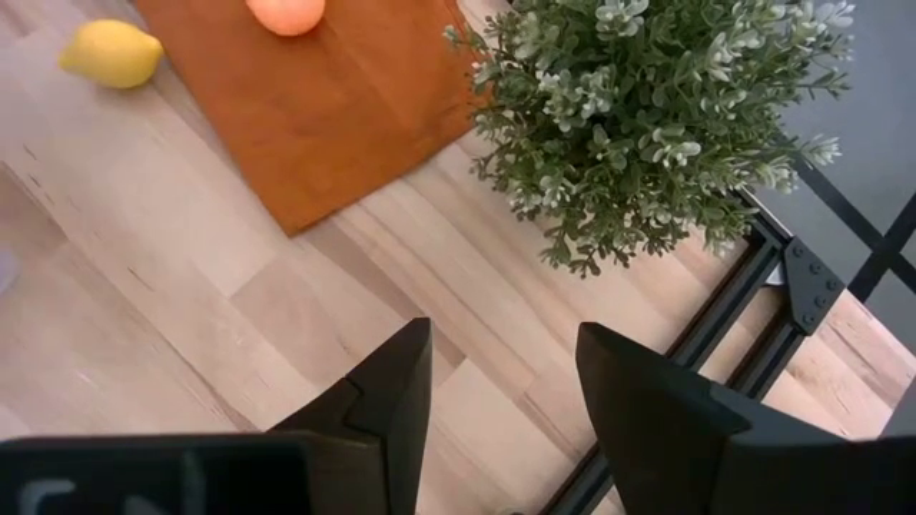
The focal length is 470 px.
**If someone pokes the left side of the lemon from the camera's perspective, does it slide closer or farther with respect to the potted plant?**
Closer

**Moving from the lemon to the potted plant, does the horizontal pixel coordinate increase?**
Yes

